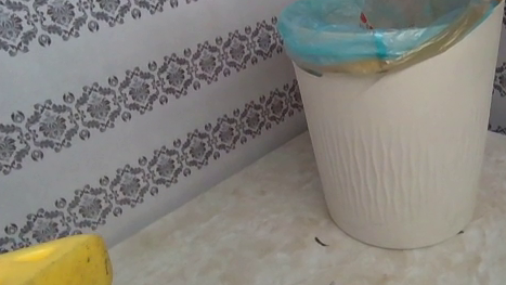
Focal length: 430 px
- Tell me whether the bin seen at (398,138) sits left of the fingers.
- no
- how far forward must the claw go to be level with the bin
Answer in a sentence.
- Looking down the gripper's axis, the fingertips are behind the bin by 32.8 centimeters.
